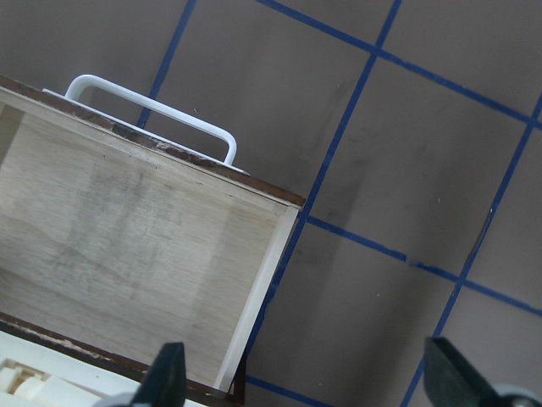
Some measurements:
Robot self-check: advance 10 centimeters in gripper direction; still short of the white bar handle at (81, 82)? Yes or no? Yes.
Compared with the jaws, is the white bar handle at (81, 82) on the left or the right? I'm going with left.
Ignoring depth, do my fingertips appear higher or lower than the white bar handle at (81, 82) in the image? In the image, the fingertips appear lower than the white bar handle at (81, 82).
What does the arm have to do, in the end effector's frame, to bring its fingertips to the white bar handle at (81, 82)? Move 19.3 centimeters left, 15.2 centimeters up and 22.4 centimeters forward.
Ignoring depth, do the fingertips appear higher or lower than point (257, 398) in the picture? The fingertips are higher in the picture.
